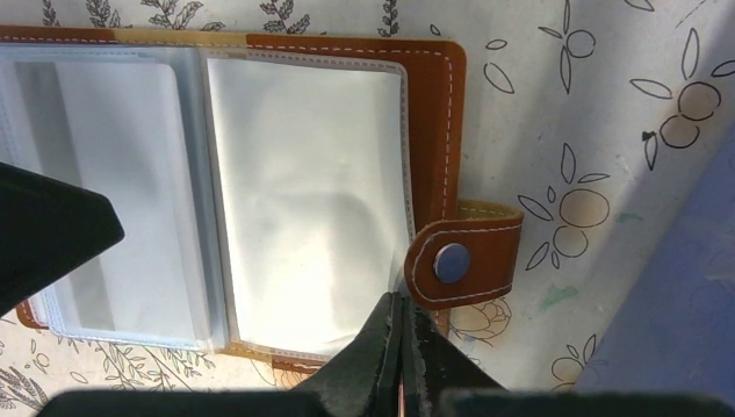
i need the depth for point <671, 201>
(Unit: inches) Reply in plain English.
From where the picture was taken, point <671, 201> is about 4.9 in away.
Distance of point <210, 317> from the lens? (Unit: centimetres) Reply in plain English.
Point <210, 317> appears at a camera distance of 16.4 cm.
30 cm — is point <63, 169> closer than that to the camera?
yes
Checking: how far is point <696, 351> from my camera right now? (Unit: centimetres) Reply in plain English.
Seen from the camera, point <696, 351> lies at a depth of 9.0 cm.
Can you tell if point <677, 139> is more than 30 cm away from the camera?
no
